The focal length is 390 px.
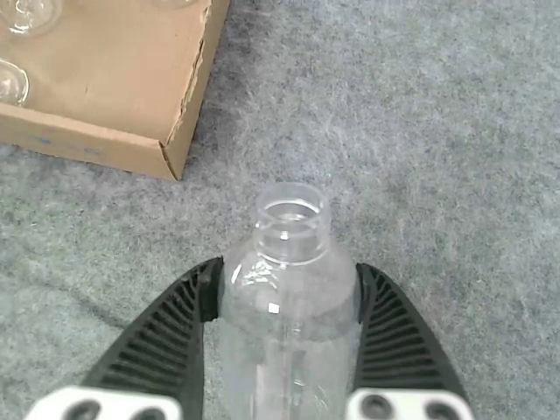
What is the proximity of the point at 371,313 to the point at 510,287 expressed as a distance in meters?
0.155

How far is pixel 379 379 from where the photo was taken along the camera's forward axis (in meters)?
0.084

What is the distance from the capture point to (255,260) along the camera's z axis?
0.134 m

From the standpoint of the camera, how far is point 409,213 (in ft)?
0.751

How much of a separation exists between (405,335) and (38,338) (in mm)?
180

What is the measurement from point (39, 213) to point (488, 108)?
0.273 meters

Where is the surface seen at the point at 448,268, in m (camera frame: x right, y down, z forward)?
(0.090, 0.032, 0.222)

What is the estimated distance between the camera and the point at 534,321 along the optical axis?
22.0cm

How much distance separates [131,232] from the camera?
0.690 feet

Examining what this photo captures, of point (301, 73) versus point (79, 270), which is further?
point (301, 73)

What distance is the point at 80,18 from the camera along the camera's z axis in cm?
23.9

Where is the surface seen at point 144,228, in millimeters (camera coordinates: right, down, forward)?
(-77, 10, 211)

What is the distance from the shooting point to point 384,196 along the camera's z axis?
0.230 m

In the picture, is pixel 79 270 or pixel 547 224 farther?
pixel 547 224

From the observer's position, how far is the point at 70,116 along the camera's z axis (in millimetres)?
222

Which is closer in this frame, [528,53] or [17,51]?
[17,51]

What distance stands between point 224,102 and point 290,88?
0.042 metres
